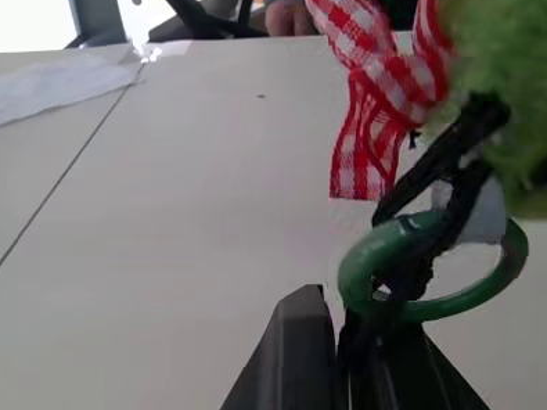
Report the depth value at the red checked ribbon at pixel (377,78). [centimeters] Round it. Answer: Estimated at 7 cm.
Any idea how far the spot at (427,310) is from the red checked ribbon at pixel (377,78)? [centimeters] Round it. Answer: Somewhere around 3 cm.
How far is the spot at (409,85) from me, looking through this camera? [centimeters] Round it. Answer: Around 6 cm.
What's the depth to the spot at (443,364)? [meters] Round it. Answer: 0.07 m, roughly.
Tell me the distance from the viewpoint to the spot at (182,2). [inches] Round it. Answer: Approximately 43 in.
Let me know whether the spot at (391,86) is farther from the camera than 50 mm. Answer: Yes.
